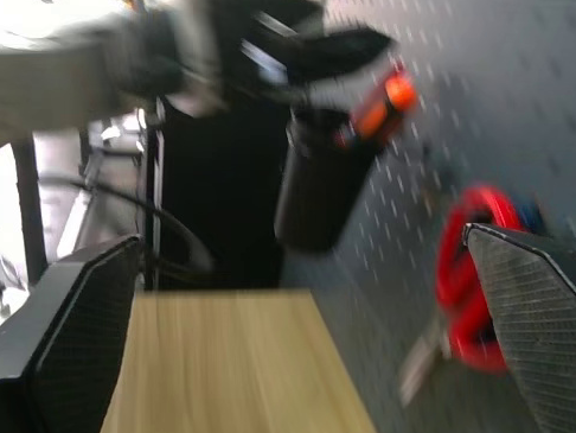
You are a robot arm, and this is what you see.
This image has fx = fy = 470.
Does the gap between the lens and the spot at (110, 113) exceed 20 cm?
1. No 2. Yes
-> 2.
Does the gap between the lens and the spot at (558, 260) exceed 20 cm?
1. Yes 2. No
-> 2.
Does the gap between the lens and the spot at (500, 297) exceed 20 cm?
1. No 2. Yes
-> 1.
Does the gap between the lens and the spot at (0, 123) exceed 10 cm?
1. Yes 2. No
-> 1.
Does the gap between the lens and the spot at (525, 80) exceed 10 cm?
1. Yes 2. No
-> 1.
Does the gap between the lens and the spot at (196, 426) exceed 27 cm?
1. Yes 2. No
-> 1.
